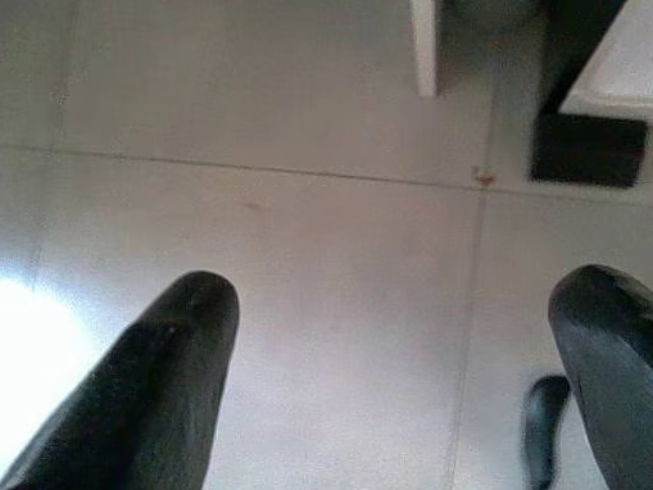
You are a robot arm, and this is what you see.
Is the camera more than 40 centimetres away from pixel <397, 217>?
Yes
Which has the larger depth value, pixel <320, 335> or pixel <572, 281>?
Pixel <320, 335>
What depth does the camera see pixel <447, 445> at? Roughly is fine. Don't use digits.
Fifty-six centimetres
How far do you reckon pixel <504, 217> is from pixel <397, 217>? Roughly is fine. Don't use digits.
Twelve centimetres
